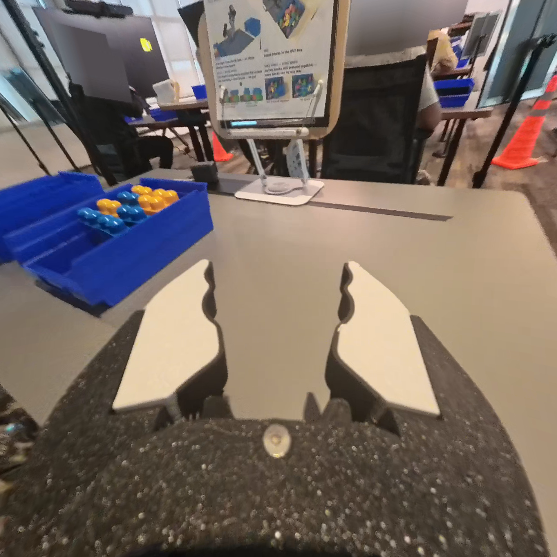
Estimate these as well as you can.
Query: Distance of the point at (43, 173) from the lens?
Result: roughly 4036 millimetres
Query: Order the point at (217, 247) and the point at (555, 545) by distance to the camera: which is closest?
Result: the point at (555, 545)
Query: The point at (455, 229) is how far from the point at (470, 335)?
Result: roughly 253 millimetres
Query: Is it the case that the point at (455, 229) is closer to the camera than the point at (48, 422)?
Result: nope
Query: please estimate depth for the point at (470, 335)
Result: roughly 279 millimetres
Query: From the camera, how far is the point at (314, 54)?
Result: roughly 437 millimetres
